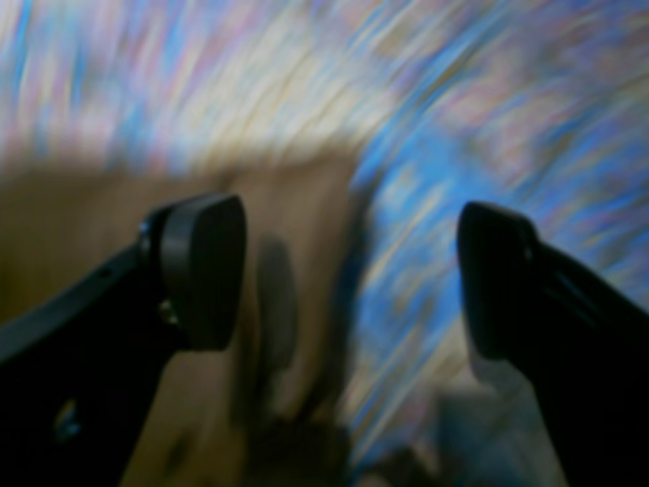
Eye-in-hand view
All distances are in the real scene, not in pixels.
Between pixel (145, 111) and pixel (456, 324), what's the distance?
I'd say 19.1 centimeters.
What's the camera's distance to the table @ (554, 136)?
It's about 19.7 centimeters away.
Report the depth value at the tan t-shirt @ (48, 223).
Around 18.3 centimeters.
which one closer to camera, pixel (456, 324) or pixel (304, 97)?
Pixel (456, 324) is closest.
